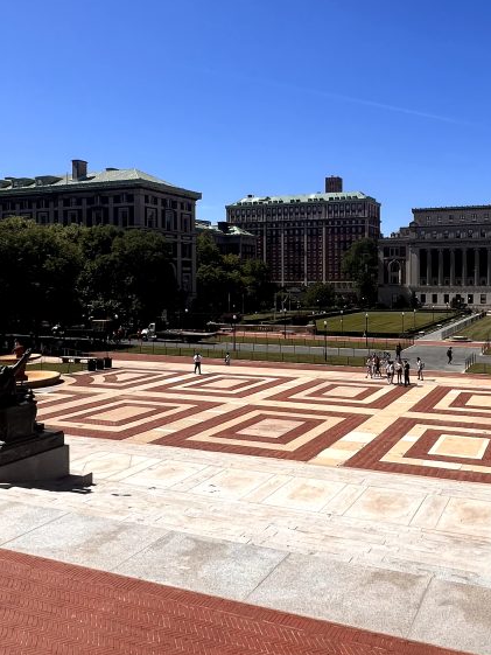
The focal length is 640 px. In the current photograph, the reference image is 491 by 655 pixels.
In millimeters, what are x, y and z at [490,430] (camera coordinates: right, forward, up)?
(9819, 24381, -4150)

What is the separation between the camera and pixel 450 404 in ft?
98.2

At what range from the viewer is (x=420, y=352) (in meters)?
53.5

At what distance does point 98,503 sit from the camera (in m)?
16.7

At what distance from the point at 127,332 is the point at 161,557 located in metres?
53.3

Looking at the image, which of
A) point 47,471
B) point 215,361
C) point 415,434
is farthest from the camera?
point 215,361

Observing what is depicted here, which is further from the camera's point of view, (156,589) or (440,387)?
(440,387)

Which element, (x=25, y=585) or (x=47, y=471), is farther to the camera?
(x=47, y=471)

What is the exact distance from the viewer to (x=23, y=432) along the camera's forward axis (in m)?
19.3

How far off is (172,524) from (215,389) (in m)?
20.4

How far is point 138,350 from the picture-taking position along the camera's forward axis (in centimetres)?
5390

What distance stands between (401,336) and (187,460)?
47.4 metres

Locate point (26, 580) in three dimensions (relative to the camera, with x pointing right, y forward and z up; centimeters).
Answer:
(-371, 1241, -444)

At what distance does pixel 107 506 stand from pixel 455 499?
8726mm

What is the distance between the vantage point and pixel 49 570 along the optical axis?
41.9ft

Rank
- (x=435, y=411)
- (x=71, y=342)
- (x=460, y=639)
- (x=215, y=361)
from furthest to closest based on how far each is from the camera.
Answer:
(x=71, y=342), (x=215, y=361), (x=435, y=411), (x=460, y=639)

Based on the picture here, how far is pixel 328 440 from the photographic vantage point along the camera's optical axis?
2333cm

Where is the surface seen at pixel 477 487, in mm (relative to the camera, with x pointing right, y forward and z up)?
(6577, 17365, -4529)

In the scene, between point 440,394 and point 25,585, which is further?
point 440,394

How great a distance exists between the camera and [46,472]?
19.3m

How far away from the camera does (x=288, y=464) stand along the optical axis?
20.3 m

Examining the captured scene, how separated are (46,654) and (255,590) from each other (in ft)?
10.9

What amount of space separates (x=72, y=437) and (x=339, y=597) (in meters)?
16.1
